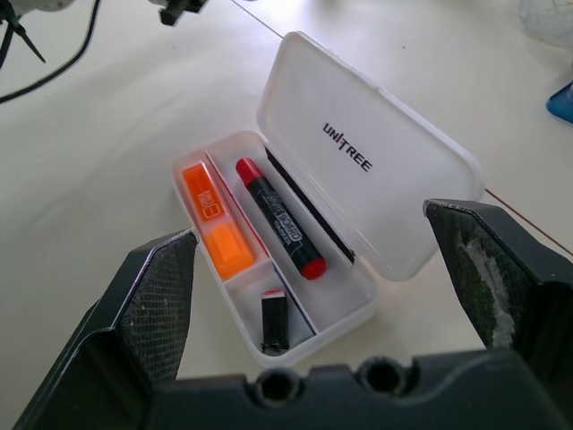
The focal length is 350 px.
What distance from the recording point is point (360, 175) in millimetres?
229

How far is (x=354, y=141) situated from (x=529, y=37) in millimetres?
350

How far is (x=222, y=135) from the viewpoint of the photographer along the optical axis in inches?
13.03

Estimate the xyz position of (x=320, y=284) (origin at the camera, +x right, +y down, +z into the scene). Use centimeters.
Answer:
(2.5, 4.6, 23.2)

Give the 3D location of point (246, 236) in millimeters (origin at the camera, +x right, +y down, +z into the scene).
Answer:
(-25, 16, 256)

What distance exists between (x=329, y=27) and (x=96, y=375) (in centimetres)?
48.3

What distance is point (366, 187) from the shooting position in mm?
225

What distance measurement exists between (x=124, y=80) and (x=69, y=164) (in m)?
0.134

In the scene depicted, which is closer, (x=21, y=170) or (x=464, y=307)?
(x=464, y=307)

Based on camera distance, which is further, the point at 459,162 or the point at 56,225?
the point at 56,225

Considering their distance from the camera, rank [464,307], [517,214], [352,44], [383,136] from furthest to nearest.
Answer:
[352,44] > [517,214] > [383,136] > [464,307]

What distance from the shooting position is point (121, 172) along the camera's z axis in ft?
1.008

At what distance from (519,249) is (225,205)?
0.219 meters

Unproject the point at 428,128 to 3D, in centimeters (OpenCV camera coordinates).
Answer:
(7.9, -4.6, 19.0)

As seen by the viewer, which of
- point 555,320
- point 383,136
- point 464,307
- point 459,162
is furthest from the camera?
point 383,136

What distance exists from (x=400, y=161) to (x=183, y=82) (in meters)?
0.279

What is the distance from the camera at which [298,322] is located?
21.8 centimetres

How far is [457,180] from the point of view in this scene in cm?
17.8

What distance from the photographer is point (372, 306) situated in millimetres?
217

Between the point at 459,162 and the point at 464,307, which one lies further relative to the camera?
the point at 459,162

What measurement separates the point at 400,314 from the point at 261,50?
0.344m

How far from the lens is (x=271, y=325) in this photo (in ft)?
0.693

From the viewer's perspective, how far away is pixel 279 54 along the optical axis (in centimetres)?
28.7
